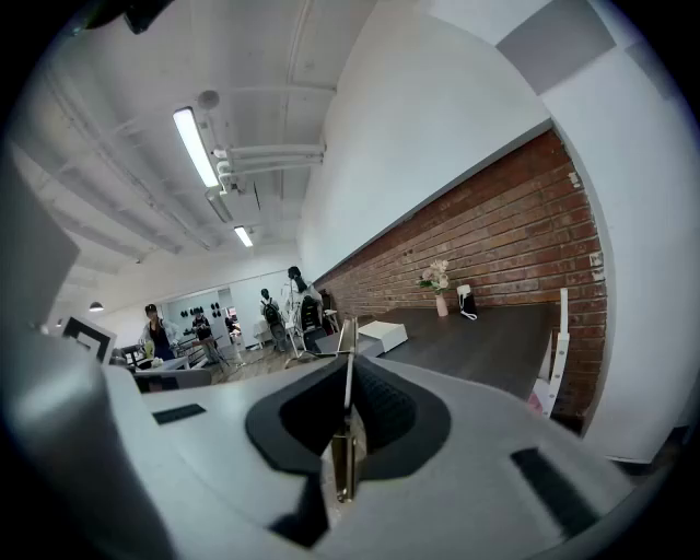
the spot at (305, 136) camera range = 1.801 m.
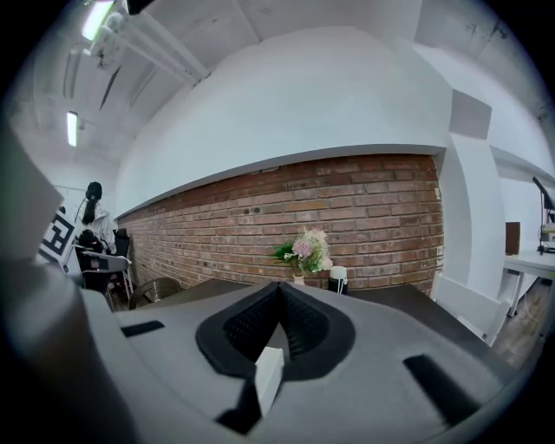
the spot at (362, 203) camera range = 0.574 m.
